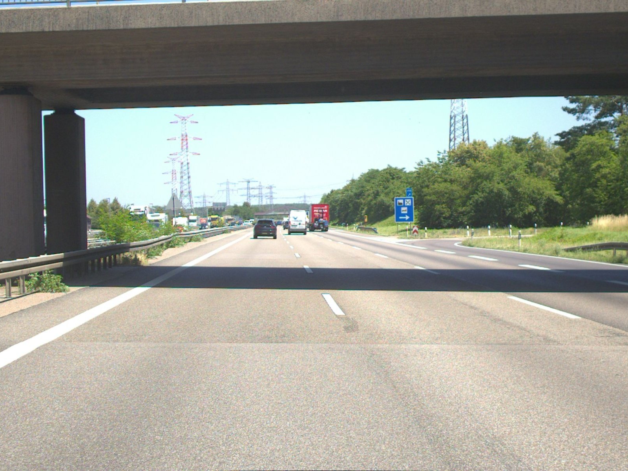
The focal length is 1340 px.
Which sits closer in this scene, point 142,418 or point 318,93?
point 142,418

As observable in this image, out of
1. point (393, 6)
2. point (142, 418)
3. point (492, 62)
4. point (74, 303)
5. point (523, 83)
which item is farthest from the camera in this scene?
point (523, 83)

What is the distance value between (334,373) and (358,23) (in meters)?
15.8

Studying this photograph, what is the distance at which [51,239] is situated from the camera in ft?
104

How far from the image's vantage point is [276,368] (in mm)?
13975

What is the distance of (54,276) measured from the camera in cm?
2797

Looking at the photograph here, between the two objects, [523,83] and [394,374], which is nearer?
[394,374]

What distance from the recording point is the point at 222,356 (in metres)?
15.0

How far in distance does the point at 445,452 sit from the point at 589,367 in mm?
5930

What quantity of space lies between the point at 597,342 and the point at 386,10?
12.2 meters

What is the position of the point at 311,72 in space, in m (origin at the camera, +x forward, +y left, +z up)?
(30.28, 0.05, 3.66)

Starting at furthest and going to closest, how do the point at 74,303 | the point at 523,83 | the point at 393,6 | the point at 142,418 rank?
the point at 523,83 → the point at 393,6 → the point at 74,303 → the point at 142,418

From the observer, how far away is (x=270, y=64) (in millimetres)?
30298

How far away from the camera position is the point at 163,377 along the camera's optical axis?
13.0 m

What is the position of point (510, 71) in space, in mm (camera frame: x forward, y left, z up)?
(30344, -4445, 3680)

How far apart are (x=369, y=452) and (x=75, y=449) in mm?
1957

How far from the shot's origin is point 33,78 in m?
30.8

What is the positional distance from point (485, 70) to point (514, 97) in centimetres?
910

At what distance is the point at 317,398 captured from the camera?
11630 mm

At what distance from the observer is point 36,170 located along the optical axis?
3106 centimetres

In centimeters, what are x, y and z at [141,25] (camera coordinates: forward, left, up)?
(2857, 367, 444)

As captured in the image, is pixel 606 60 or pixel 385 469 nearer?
pixel 385 469

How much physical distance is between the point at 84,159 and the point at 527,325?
69.1 feet
